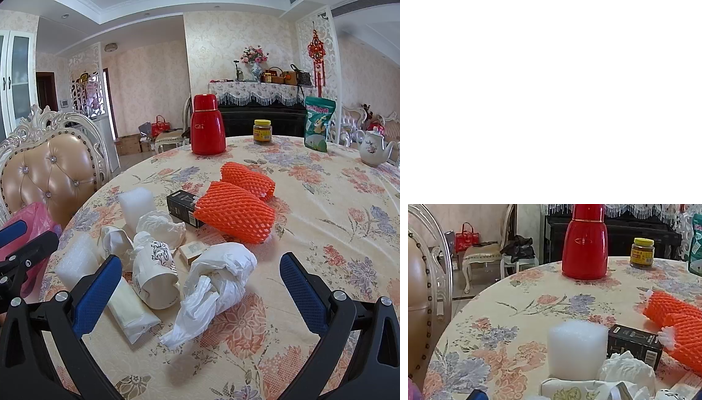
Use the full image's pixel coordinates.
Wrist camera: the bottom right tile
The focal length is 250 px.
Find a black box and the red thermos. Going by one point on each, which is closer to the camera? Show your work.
Black box: at (634, 343), depth ≈ 34.8 cm
Red thermos: at (585, 247), depth ≈ 68.4 cm
Depths: 34.8 < 68.4
Closer: black box
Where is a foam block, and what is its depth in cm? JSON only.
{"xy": [577, 349], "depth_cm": 28.8}
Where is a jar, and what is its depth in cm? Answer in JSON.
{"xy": [641, 253], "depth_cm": 88.7}
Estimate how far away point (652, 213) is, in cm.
263.0
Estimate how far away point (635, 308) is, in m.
0.561
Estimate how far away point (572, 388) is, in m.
0.230
